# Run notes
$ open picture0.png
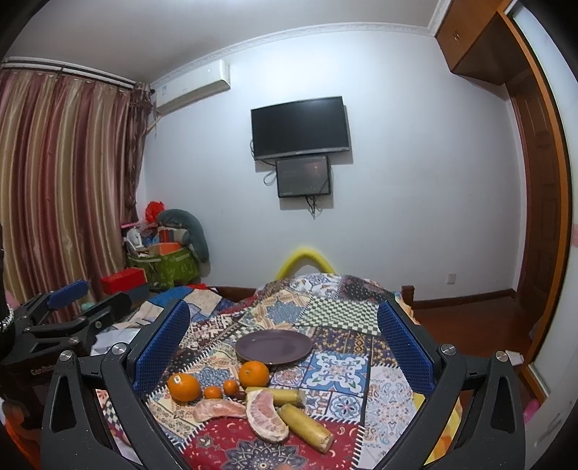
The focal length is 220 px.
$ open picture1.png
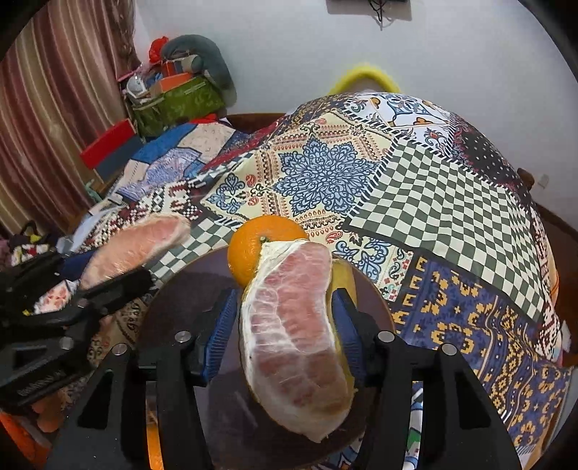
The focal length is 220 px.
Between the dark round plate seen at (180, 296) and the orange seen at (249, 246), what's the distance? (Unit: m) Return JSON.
{"estimate_m": 0.08}
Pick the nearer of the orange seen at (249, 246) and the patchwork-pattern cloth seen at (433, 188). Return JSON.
{"estimate": "orange"}
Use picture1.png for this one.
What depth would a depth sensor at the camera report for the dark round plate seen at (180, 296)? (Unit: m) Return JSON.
{"estimate_m": 0.18}
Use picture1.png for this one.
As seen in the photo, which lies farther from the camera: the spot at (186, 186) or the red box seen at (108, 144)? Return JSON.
{"estimate": "red box seen at (108, 144)"}
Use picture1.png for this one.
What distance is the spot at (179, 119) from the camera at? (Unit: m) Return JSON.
{"estimate_m": 0.91}
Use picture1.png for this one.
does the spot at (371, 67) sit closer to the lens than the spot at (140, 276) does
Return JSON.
{"estimate": false}
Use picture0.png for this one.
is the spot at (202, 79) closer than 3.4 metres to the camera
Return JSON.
{"estimate": true}
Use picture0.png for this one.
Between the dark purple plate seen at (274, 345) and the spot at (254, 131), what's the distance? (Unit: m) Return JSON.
{"estimate_m": 1.54}
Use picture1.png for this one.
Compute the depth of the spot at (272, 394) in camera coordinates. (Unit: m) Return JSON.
{"estimate_m": 0.09}
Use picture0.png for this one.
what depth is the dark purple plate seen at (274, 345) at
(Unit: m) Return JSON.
{"estimate_m": 0.54}
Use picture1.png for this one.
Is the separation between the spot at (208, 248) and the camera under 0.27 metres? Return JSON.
{"estimate": true}
